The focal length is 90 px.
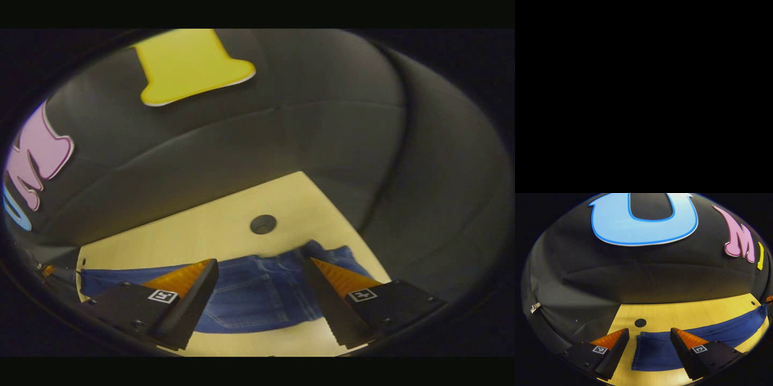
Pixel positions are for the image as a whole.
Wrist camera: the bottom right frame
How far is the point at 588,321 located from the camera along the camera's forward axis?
0.412 m

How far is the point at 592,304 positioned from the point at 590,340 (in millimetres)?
264

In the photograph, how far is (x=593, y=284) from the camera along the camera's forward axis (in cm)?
33.2

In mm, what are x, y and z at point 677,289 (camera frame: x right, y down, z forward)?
(138, -1, 339)

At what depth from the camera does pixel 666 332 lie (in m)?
0.300

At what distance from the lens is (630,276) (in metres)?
0.304

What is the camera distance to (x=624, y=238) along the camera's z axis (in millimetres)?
192

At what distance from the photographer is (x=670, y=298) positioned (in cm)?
39.8

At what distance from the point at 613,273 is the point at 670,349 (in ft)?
1.244

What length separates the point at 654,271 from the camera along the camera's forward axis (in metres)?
0.279

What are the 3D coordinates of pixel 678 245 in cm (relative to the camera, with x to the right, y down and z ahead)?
(9.7, -14.2, 19.8)

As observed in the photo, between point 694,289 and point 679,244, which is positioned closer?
point 679,244

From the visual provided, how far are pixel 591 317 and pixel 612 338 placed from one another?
427 millimetres

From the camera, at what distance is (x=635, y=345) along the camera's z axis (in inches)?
10.62

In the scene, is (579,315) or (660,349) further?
(579,315)

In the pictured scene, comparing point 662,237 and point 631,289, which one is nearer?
point 662,237

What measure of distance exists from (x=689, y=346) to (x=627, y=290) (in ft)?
1.070
